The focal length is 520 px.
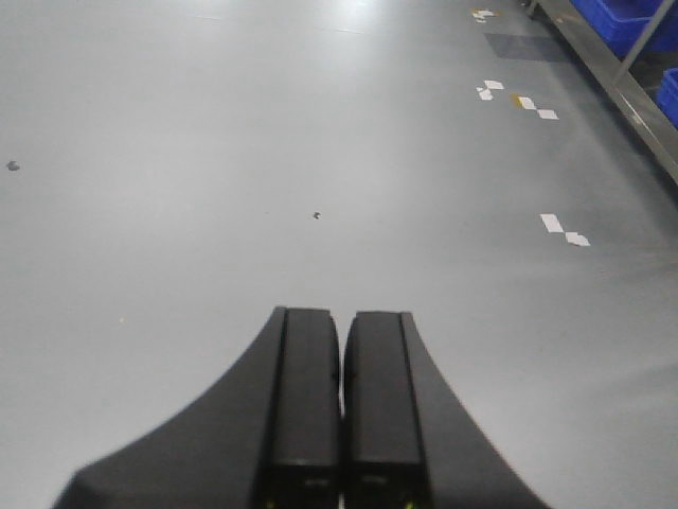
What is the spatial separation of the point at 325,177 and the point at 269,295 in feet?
1.462

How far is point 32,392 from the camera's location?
99.4 cm

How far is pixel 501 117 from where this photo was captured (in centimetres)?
188.3

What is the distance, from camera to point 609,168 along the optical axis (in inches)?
72.33

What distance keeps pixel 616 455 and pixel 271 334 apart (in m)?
1.293

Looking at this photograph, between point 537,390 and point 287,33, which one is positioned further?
point 287,33

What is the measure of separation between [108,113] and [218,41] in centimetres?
56.8

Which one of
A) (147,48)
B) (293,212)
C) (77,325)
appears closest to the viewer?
(77,325)

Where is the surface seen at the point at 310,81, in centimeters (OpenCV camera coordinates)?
(-5.7, -52.2, 181.9)

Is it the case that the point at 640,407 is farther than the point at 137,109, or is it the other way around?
the point at 137,109

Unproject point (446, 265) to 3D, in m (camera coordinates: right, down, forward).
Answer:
(0.316, 0.091, 1.385)

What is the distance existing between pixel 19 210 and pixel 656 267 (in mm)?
1733

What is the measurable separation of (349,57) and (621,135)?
1.075 m

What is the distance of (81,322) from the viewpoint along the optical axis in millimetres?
1078

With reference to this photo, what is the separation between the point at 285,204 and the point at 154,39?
0.884 m

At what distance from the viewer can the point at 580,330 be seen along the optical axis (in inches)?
51.17

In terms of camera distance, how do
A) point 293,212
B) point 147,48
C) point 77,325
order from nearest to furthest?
point 77,325, point 293,212, point 147,48

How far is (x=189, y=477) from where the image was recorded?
63 mm

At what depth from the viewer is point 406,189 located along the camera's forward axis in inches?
60.24

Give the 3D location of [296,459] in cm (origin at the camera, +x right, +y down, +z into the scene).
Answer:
(-0.5, 3.3, 7.6)

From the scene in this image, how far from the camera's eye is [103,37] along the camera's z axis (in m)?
1.803

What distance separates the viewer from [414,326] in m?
0.110

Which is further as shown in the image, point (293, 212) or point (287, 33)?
point (287, 33)
